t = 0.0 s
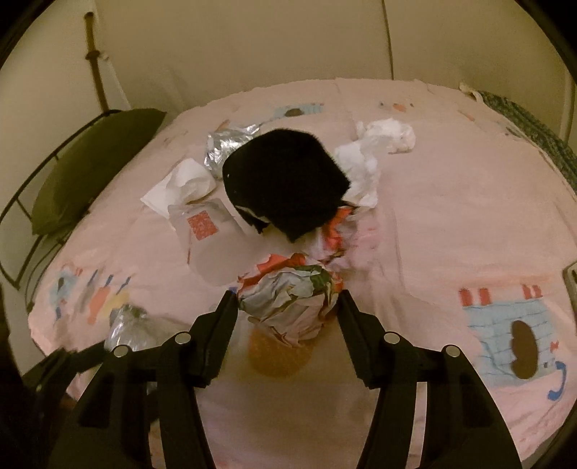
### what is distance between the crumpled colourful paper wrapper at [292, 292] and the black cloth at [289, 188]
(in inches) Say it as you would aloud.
Two inches.

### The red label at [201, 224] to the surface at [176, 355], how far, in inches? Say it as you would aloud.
Four inches.

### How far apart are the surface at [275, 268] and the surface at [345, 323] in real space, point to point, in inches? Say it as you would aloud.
Two inches.

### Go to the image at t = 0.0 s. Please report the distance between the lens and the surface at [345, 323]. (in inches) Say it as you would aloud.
Four inches.

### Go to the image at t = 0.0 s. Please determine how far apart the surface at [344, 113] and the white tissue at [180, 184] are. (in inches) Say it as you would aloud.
Thirteen inches.

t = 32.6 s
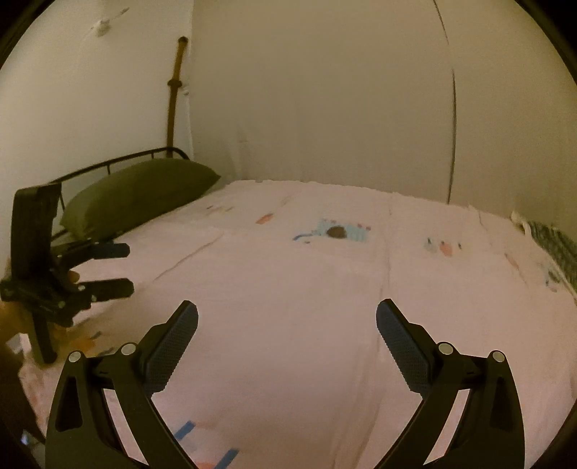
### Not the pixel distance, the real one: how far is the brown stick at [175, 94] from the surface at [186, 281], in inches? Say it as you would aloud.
Forty-three inches.

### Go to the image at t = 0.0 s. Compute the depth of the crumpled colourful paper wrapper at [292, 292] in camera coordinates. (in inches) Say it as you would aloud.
Four inches.

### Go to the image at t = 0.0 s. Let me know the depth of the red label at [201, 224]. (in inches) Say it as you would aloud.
Six inches.

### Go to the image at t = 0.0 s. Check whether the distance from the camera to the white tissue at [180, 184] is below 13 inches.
Yes.

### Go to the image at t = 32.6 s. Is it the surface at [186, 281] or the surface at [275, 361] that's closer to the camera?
The surface at [275, 361].

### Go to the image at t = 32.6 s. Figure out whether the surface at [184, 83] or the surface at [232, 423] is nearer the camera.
The surface at [232, 423].

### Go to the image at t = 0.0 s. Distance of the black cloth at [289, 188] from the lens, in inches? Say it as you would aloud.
Five inches.

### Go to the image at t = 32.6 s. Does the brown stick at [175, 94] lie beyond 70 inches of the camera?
No.

